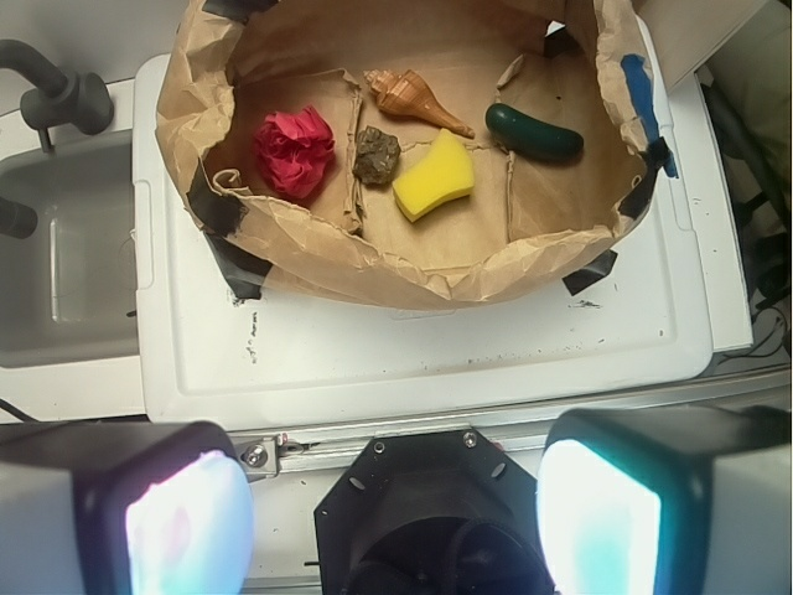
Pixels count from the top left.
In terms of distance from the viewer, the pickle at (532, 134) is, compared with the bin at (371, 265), farther.
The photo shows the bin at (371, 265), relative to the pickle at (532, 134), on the left.
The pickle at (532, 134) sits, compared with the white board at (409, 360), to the right in the photo.
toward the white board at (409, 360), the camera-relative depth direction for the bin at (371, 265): farther
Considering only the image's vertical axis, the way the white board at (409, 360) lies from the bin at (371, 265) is down.
